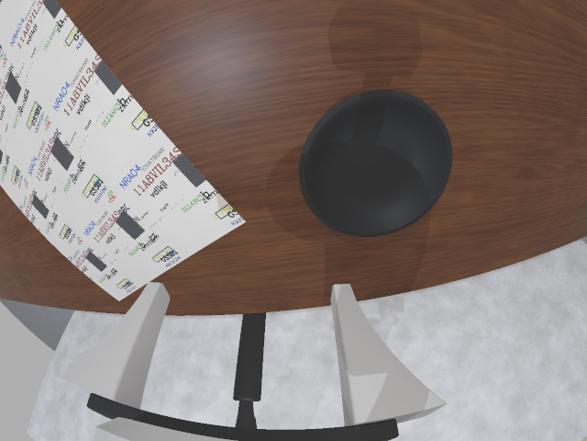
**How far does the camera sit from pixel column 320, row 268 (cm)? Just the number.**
20.6

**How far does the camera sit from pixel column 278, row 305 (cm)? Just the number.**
23.7

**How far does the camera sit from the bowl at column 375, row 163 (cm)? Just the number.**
14.7

